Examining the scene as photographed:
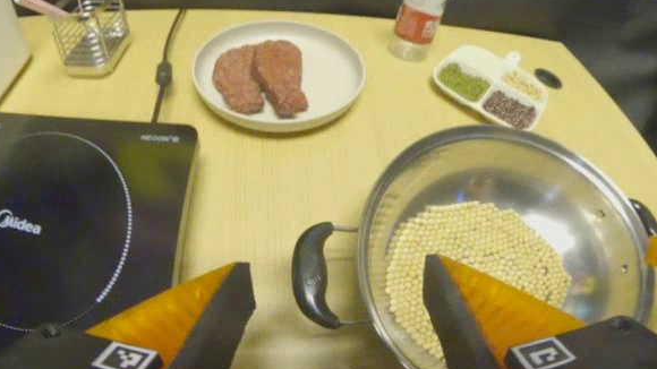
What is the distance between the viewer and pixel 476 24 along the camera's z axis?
573mm

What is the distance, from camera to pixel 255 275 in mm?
288

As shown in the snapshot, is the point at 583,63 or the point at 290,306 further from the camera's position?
the point at 583,63

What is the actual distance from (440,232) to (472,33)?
1.552 feet

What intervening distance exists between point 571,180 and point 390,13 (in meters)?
0.456

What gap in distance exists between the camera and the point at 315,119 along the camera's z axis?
36.1 cm

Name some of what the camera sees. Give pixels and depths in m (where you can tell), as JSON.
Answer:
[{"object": "black induction cooktop", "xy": [49, 229], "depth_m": 0.217}, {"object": "small wire basket", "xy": [93, 27]}, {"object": "white plate", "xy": [314, 92], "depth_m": 0.416}]

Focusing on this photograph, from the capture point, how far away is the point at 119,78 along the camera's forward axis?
0.405 metres

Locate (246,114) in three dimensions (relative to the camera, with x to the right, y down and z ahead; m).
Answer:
(-0.091, -0.085, 0.383)

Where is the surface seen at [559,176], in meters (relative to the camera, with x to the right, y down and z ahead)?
(0.228, 0.003, 0.310)

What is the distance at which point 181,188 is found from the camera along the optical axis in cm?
26.7

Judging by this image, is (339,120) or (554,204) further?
(339,120)

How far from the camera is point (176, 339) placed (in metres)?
0.097

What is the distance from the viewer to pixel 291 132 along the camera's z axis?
1.259 feet

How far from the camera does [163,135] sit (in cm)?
29.5

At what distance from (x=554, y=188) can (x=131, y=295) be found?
37.5 centimetres

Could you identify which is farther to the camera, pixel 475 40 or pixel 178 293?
pixel 475 40

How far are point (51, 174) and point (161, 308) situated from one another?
22.6cm
